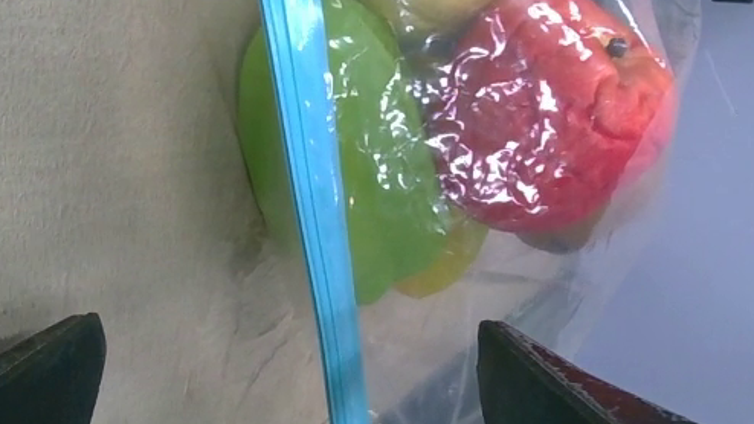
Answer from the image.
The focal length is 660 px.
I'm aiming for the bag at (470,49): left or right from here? right
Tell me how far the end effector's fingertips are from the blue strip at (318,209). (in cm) 3.2 centimetres
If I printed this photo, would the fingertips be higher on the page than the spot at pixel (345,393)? yes
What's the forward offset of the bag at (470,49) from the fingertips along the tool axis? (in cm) 6.6 centimetres
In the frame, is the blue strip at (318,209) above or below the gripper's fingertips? above
